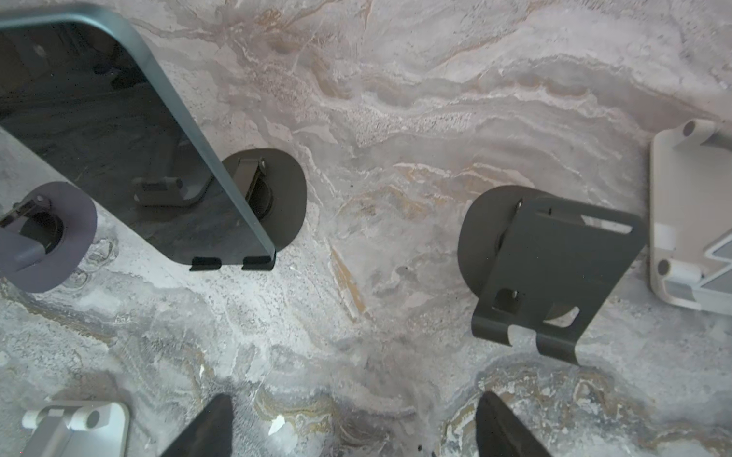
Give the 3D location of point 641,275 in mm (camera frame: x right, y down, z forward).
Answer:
(173, 27, 211)

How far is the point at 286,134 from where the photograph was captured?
25.8 cm

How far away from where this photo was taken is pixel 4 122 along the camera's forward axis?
0.11 meters

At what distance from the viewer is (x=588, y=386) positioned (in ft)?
0.65

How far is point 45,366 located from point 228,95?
237 millimetres

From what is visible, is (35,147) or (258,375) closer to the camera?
(35,147)

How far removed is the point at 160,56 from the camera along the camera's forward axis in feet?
0.95

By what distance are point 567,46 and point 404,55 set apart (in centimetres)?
12.6

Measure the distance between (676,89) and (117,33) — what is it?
0.33 m

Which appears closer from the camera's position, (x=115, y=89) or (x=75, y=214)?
(x=115, y=89)

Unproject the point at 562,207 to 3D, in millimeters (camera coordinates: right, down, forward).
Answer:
(88, -9, 150)

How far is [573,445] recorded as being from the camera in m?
0.19

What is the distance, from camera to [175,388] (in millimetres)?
215

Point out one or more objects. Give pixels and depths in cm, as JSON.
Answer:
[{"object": "empty dark stand", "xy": [549, 264], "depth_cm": 16.7}, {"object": "purple-grey stand", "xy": [77, 248], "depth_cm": 24.8}, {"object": "white stand", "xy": [714, 223], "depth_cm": 20.9}]

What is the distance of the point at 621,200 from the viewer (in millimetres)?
224

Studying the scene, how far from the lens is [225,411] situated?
0.289 feet

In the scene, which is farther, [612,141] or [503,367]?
[612,141]

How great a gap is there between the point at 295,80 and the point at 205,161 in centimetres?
17.0
